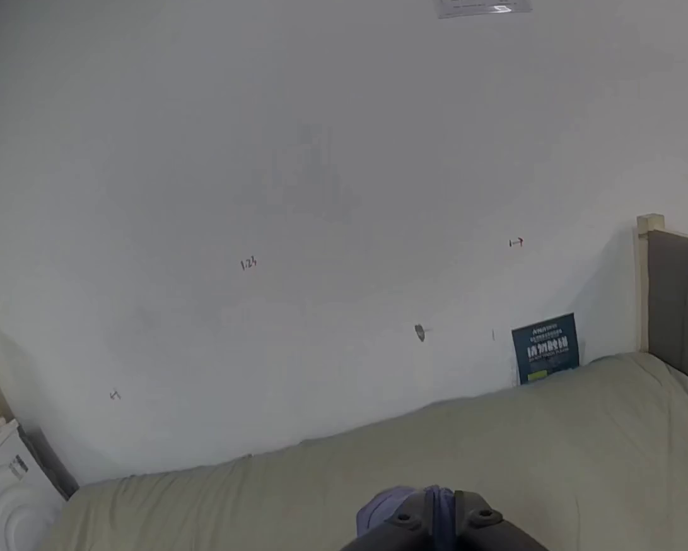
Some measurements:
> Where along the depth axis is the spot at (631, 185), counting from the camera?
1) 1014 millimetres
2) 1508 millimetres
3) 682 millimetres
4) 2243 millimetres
3
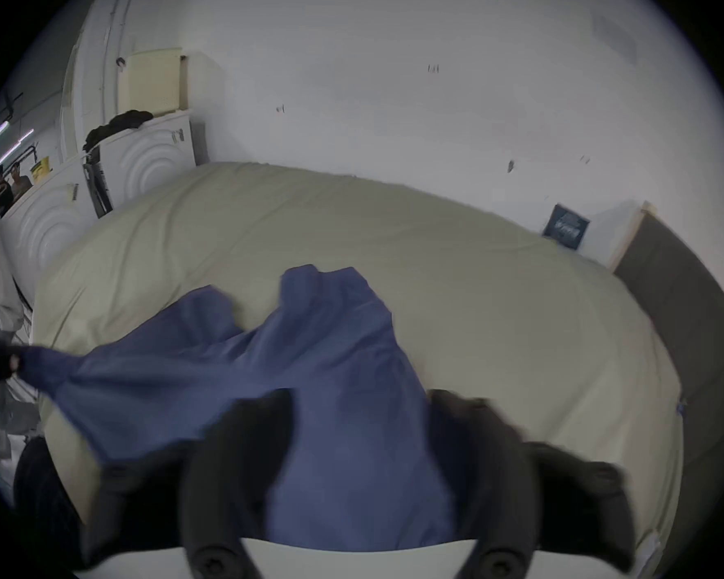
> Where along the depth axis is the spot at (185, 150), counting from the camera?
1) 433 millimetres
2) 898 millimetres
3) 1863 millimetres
2
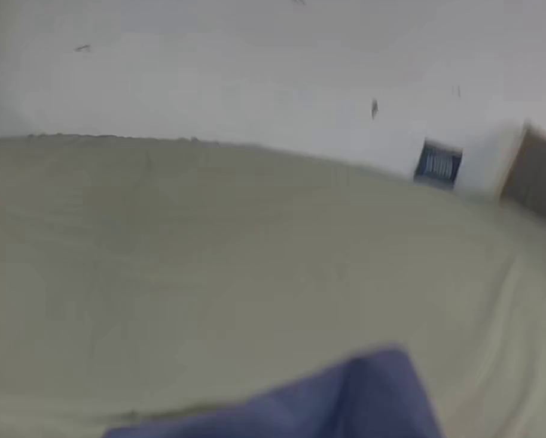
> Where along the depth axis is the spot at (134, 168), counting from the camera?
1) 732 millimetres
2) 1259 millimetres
1
